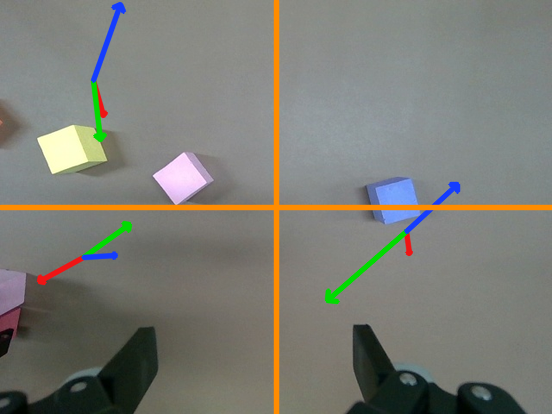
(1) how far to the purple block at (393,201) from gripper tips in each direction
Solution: right 19.5cm, up 2.9cm, forward 36.1cm
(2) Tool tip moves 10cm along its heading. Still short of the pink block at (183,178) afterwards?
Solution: yes
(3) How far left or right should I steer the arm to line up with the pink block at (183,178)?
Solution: left 13.3cm
